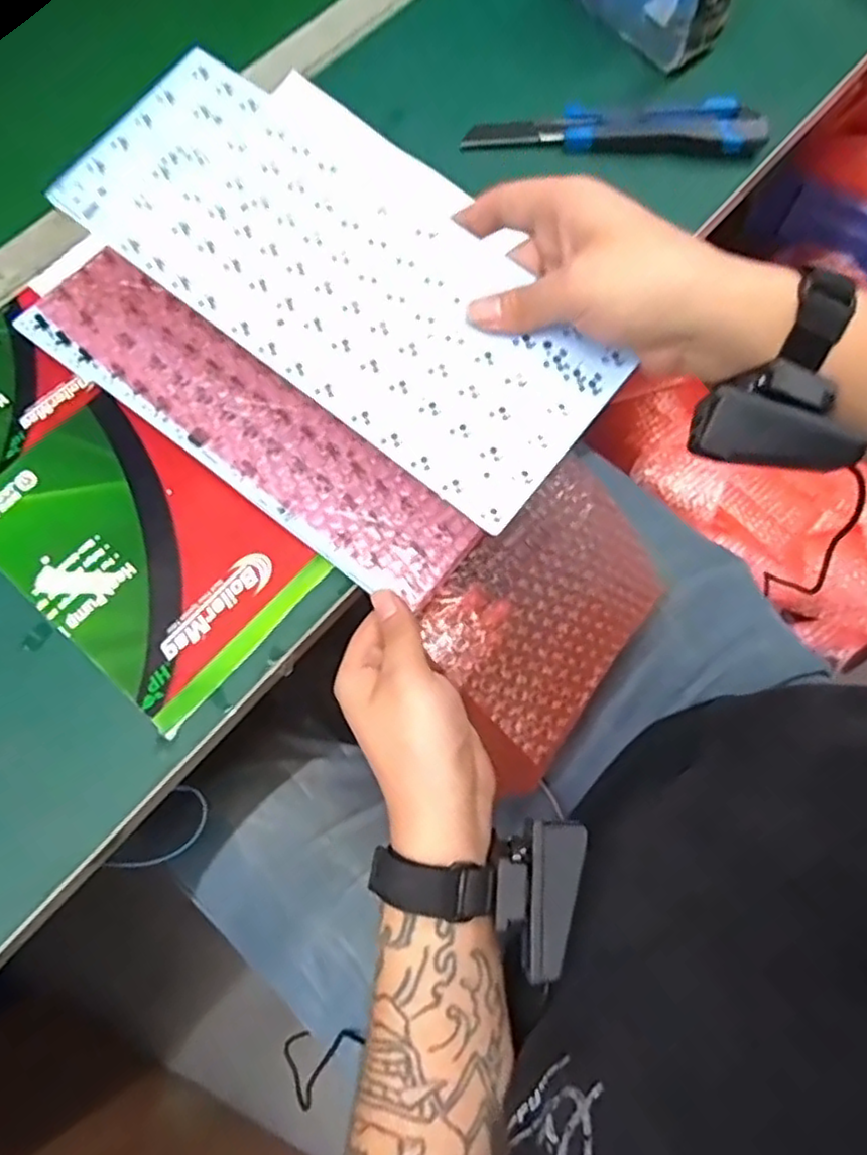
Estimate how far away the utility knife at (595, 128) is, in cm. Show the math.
Edge pixels: (470, 128), (769, 126)
Real size parallel to the image plane ~ 21.2 cm
Size in the image = sqrt((769 - 470)**2 + (128 - 126)**2) = 299 px
Focal length ~ 690 px
Depth = focal length * real size / size in the image = 690 * 21.2 / 299 = 48.9 cm
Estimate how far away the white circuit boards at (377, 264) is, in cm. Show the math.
Edge pixels: (135, 105), (579, 439)
Real size parallel to the image plane ~ 29.0 cm
Size in the image = sqrt((579 - 135)**2 + (439 - 105)**2) = 556 px
Depth = focal length * real size / size in the image = 690 * 29.0 / 556 = 36.0 cm
